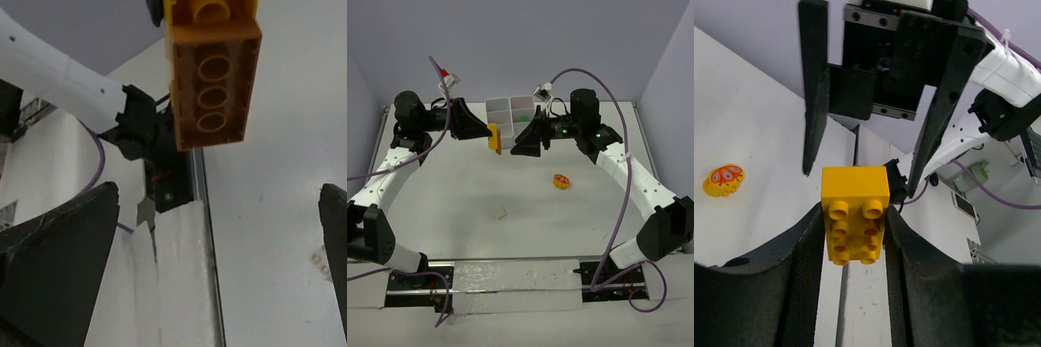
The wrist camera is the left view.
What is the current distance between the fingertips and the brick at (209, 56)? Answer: Distance is 5.0 cm.
